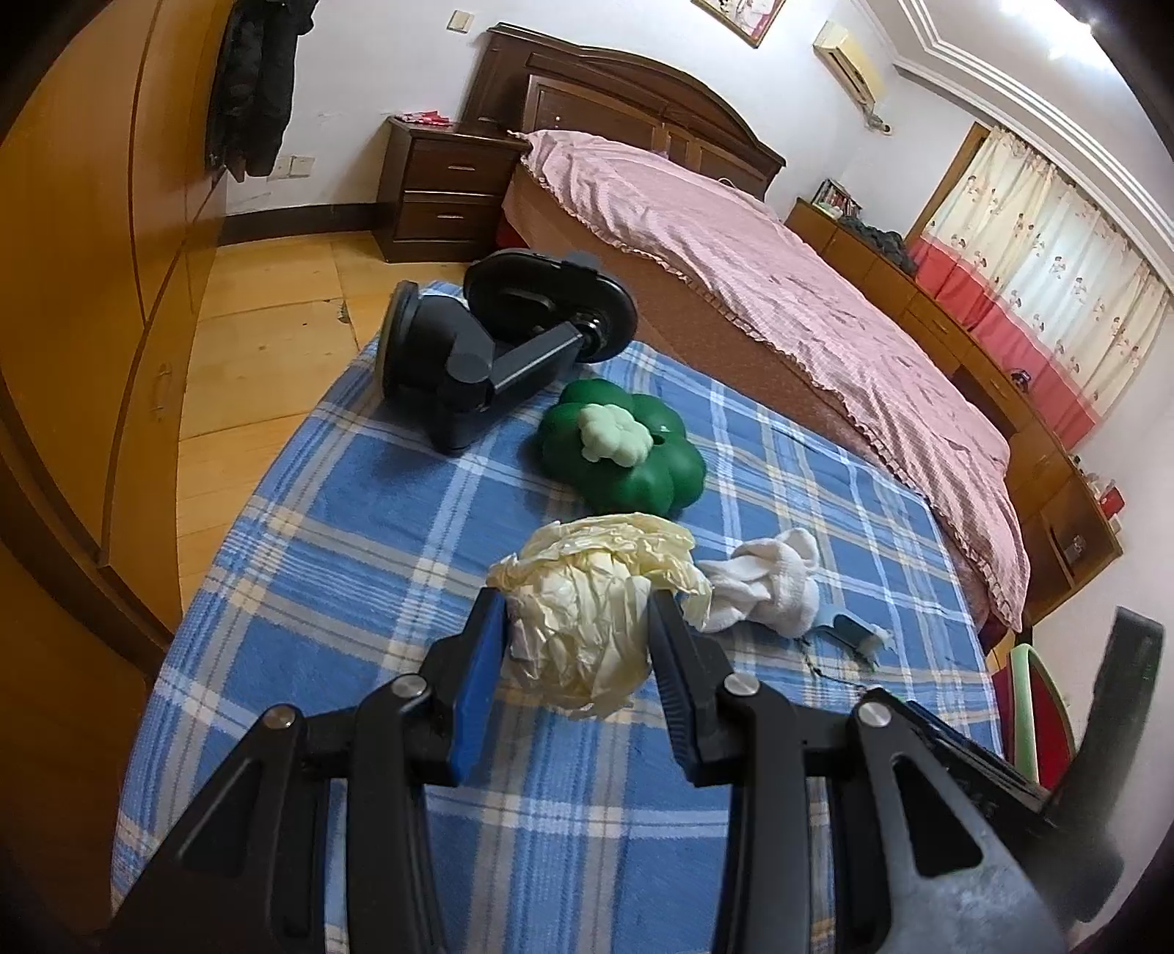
- How far should the jaws open to grab the green clover-shaped container, in inches?
= 3.5
- Out of the green clover-shaped container and the blue plaid cloth, which is closer in?
= blue plaid cloth
- How far is the crumpled cream paper ball at column 588, row 624 to the black hinged stand at column 524, row 370, in inches?
= 5.5
- Say the depth of the crumpled cream paper ball. (in inches)
= 4.4
- i need the depth for the black hinged stand
(in inches)
= 8.4
